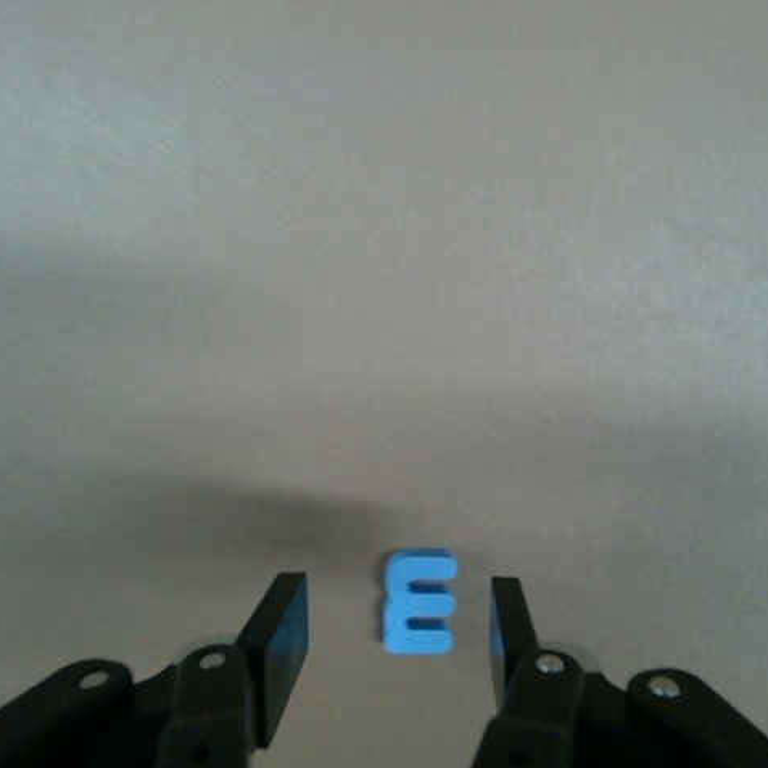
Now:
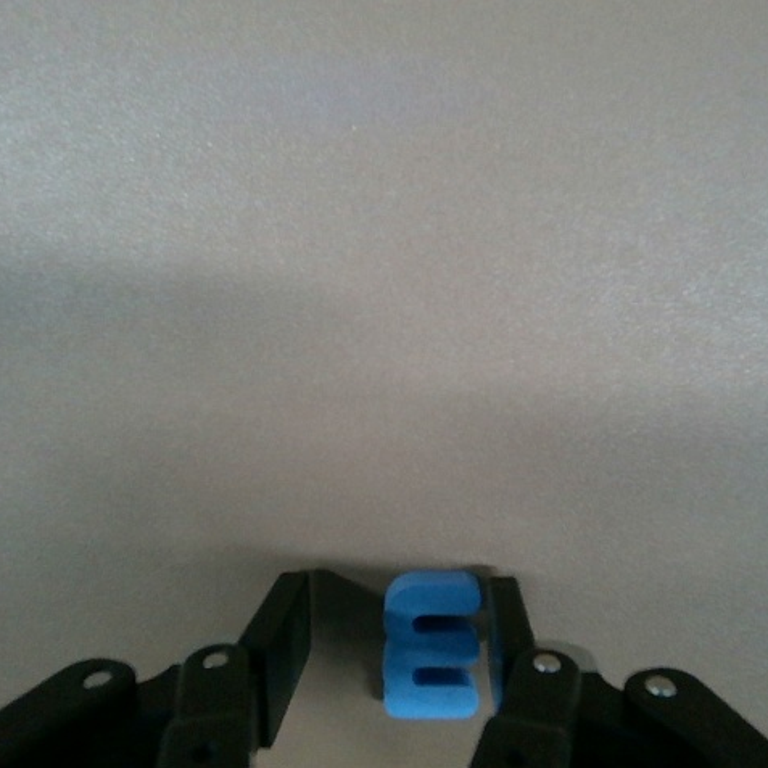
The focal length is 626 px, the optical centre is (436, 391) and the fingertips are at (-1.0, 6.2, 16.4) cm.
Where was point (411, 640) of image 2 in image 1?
[406, 598]
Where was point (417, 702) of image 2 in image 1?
[410, 642]
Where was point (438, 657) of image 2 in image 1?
[425, 610]
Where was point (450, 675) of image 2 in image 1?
[433, 623]
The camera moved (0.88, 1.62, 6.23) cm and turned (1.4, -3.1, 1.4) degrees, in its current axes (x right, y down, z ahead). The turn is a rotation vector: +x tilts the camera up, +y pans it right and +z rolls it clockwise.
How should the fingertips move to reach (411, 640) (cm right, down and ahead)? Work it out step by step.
In image 1: (406, 598)
Lens distortion: small
Without the rotation = (406, 598) rotated by (-1.4, 3.1, -1.4) degrees = (445, 615)
Shift in x = 445 − 411 = 34 px
Pixels from centre = 445 − 436 = 9 px
Depth = (focal length × move right − pixels from centre × move ahead) / shift = (626 × 0.88 − 9 × 6.23) / 34 = (550.88 − 56.07) / 34 = 494.81 / 34 = 14.6 cm
Right of the camera = (x − centre x) × depth / focal length = (411 − 436) × 14.6 / 626 = -0.6 cm
Down from the camera = (y − centre y) × depth / focal length = (640 − 391) × 14.6 / 626 = 5.8 cm
Offset = (right, down, depth) − fingertips = (-0.6, 5.8, 14.6) − (-1.0, 6.2, 16.4) = (0.4, -0.4, -1.8) cm
Between the fingers? yes
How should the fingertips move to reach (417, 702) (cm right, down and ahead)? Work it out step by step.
In image 1: (410, 642)
Lens distortion: small
Without the rotation = (410, 642) rotated by (-1.4, 3.1, -1.4) degrees = (450, 660)
Shift in y = 660 − 702 = -42 px
Pixels from centre = 660 − 391 = 269 px
Depth = (focal length × move down − pixels from centre × move ahead) / shift = (626 × 1.62 − 269 × 6.23) / (-42) = (1014.12 − 1675.87) / (-42) = -661.75 / (-42) = 15.8 cm
Right of the camera = (x − centre x) × depth / focal length = (417 − 436) × 15.8 / 626 = -0.5 cm
Down from the camera = (y − centre y) × depth / focal length = (702 − 391) × 15.8 / 626 = 7.8 cm
Offset = (right, down, depth) − fingertips = (-0.5, 7.8, 15.8) − (-1.0, 6.2, 16.4) = (0.5, 1.6, -0.6) cm
Between the fingers? maybe
